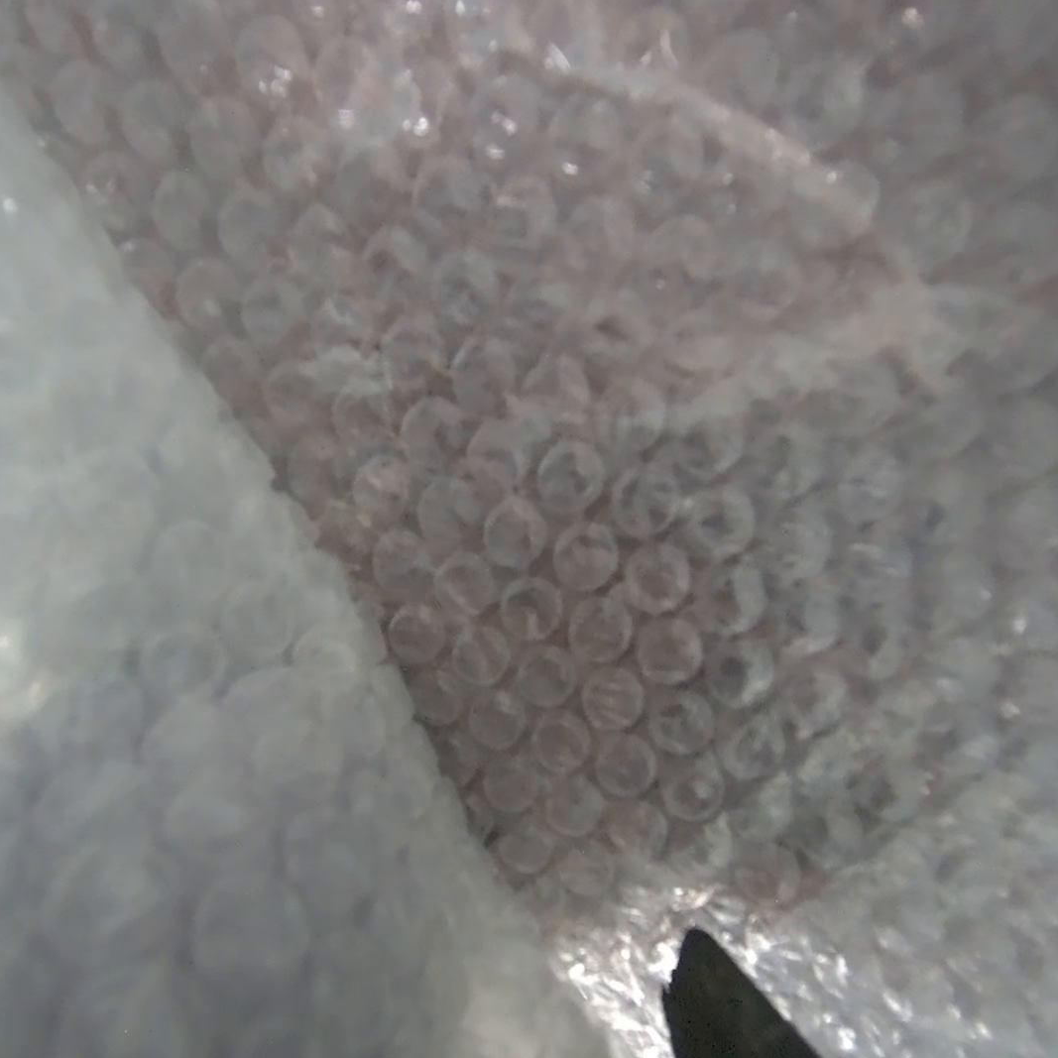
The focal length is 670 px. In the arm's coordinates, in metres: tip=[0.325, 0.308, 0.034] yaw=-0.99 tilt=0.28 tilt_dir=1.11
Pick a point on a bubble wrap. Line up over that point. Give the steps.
Bubble wrap: at (810, 376)
Going straight down, the gripper lands at: (461, 872)
Error right in the picture ≈ 0.045 m
Error up in the picture ≈ 0.077 m
Picture right, in the arm's axes = (cos(yaw), sin(yaw)) = (cos(-0.99), sin(-0.99)) = (0.549, -0.836)
Picture up, in the arm's axes = (-sin(yaw), cos(yaw)) = (0.836, 0.549)
Move = error right * picture right + error up * picture up = 0.045 * (0.549, -0.836) + 0.077 * (0.836, 0.549) = (0.089, 0.005) m
New position = tip + move = (0.325, 0.308) + (0.089, 0.005) = (0.414, 0.313) m
Distance to move = sqrt(0.089^2 + 0.005^2) = 0.089 m
Lined up already (within 0.02 m)? 0.089 >= 0.02, so no
